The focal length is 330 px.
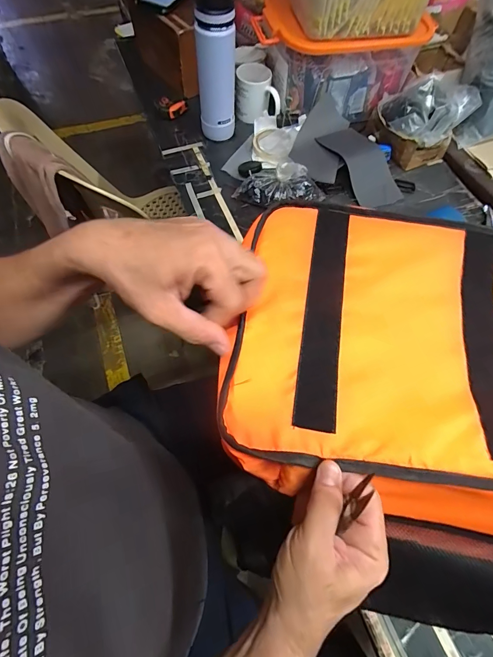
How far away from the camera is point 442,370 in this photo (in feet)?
1.091

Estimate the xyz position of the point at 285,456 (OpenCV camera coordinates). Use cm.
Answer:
(3.3, 10.4, 28.6)

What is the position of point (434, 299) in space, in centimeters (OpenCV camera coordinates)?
(20.6, -3.3, 36.2)

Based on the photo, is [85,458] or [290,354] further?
[290,354]

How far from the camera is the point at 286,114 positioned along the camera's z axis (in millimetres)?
699

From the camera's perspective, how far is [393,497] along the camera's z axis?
0.325 meters

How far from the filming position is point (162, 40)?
2.346 ft

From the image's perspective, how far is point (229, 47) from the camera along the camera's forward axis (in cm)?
57.5

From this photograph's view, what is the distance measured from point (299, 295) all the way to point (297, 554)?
22.0 centimetres

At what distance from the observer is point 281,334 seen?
1.088 feet

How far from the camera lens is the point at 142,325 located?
1.362 m

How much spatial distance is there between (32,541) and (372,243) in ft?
1.292

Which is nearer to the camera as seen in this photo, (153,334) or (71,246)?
(71,246)

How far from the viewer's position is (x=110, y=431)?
0.329 meters

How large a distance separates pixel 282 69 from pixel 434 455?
0.758 m

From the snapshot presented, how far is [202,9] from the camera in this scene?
509 mm

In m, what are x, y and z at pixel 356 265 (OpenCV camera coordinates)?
(0.124, -0.073, 0.369)

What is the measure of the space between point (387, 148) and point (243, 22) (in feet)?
1.506

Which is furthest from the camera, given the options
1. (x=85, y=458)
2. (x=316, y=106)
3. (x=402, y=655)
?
(x=316, y=106)

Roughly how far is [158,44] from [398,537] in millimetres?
1026

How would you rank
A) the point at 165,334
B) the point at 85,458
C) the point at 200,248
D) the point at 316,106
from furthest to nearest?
the point at 165,334
the point at 316,106
the point at 85,458
the point at 200,248

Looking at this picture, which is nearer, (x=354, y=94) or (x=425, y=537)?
(x=425, y=537)

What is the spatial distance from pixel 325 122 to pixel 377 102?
4.93 inches
